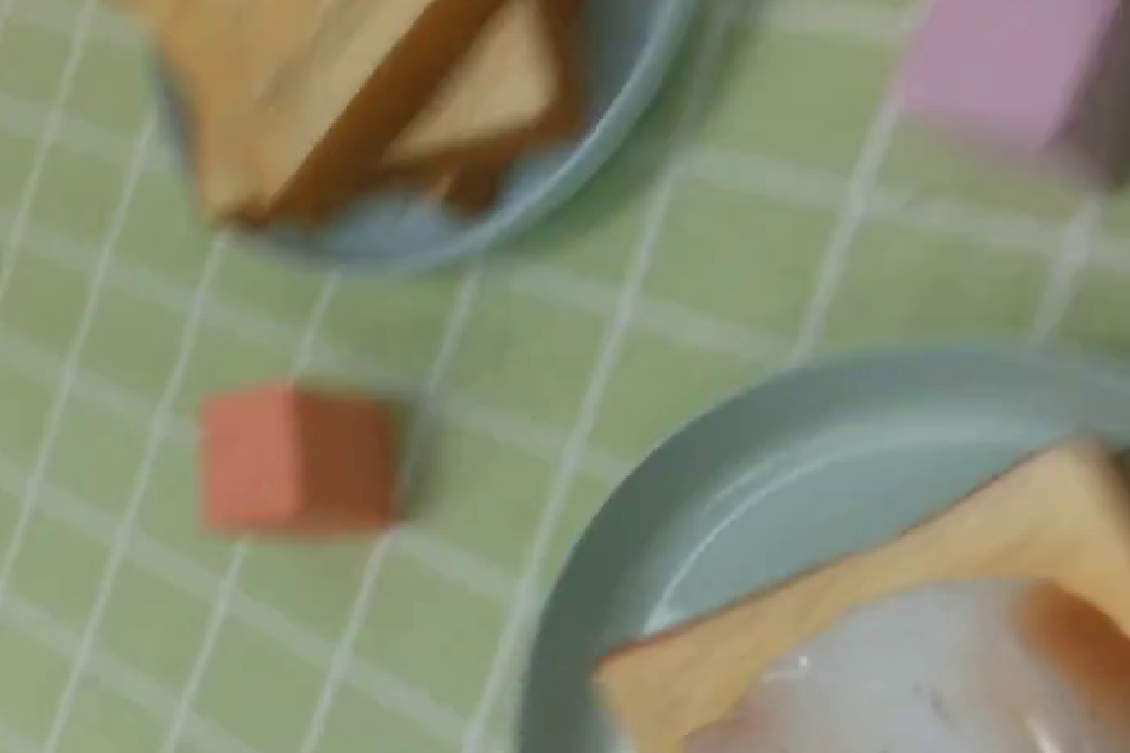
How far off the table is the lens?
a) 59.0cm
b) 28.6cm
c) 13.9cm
b)
